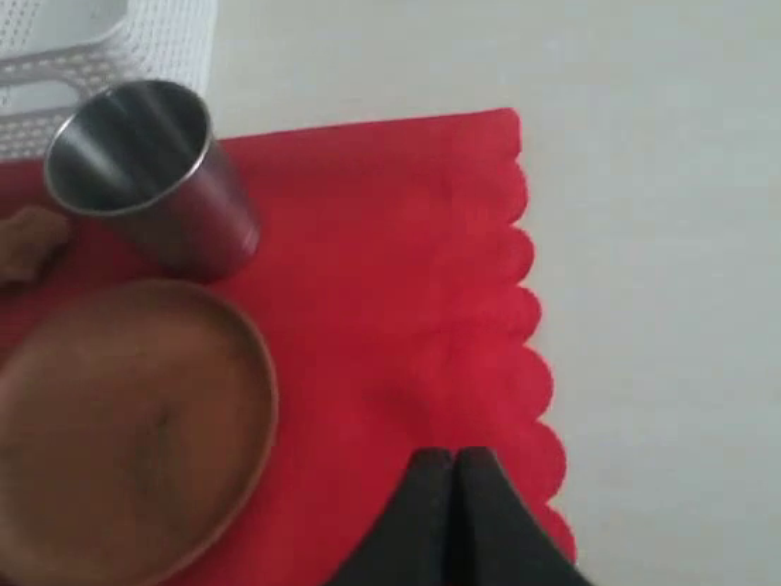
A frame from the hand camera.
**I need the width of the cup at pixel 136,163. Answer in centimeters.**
6.7 cm or so.

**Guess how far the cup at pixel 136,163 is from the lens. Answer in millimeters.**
It's 346 mm away.

